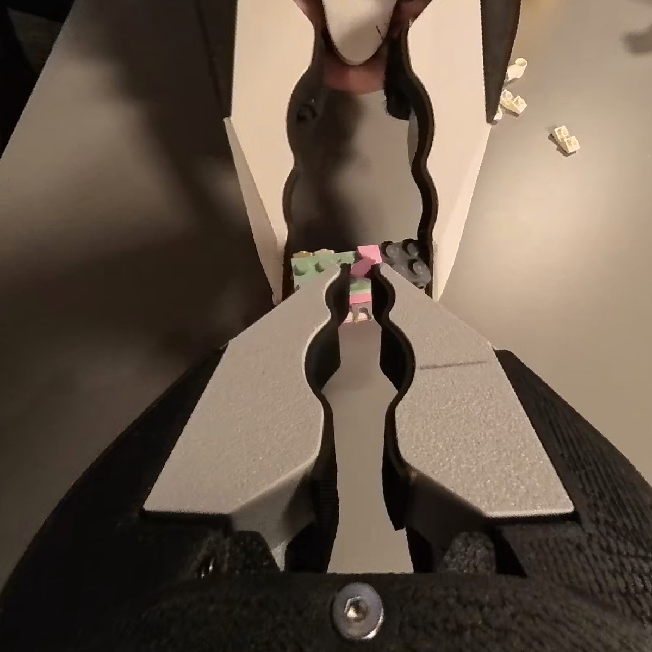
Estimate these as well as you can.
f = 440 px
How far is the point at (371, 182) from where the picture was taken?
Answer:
22.2 cm
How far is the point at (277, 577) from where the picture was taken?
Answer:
5.6 cm
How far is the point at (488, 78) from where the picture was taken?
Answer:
13.6 cm
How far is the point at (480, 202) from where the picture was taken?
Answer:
22.1 cm
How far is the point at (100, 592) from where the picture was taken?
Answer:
6.0 cm
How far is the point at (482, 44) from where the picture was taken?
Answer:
13.4 cm
